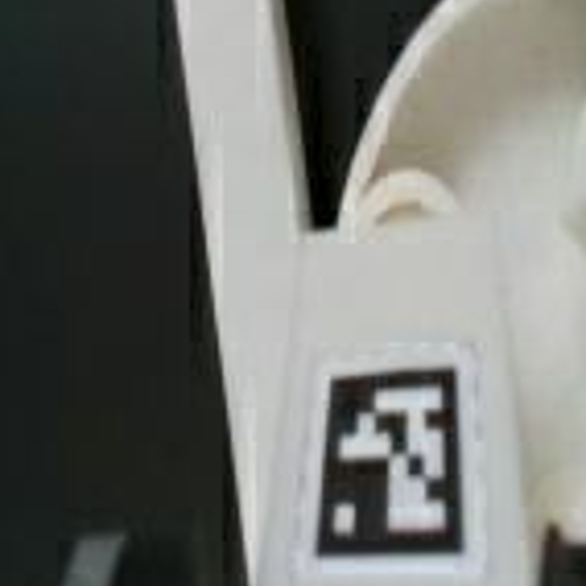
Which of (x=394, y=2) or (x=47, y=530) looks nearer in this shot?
(x=394, y=2)

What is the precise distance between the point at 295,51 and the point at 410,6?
0.102 ft

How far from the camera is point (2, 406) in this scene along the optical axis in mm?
188

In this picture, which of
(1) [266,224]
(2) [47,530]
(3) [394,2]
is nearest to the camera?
(1) [266,224]

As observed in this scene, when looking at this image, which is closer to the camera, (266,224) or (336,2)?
(266,224)

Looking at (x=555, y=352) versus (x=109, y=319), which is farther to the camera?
(x=109, y=319)

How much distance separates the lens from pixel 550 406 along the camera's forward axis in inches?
6.28

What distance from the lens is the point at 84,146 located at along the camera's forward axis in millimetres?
181

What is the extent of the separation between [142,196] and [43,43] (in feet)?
0.118

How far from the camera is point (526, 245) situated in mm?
157

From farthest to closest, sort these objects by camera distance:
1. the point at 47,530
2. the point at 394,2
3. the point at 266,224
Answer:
the point at 47,530
the point at 394,2
the point at 266,224

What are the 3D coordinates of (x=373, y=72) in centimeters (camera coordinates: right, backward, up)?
(2.1, -16.9, 3.3)

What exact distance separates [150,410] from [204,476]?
18 millimetres

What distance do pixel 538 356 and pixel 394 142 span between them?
0.160 ft

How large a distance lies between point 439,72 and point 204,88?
5.3 centimetres

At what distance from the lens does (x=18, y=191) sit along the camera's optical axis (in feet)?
0.603

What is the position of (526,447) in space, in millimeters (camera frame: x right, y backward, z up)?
(58, -160, -22)

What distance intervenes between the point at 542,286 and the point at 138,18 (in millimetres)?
113

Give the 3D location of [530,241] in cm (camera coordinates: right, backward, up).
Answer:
(5.8, -15.7, 0.7)

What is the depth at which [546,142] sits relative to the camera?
154 millimetres

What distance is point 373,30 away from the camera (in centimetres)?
16.9

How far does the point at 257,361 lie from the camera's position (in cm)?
14.5

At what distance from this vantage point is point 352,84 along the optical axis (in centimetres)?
17.0
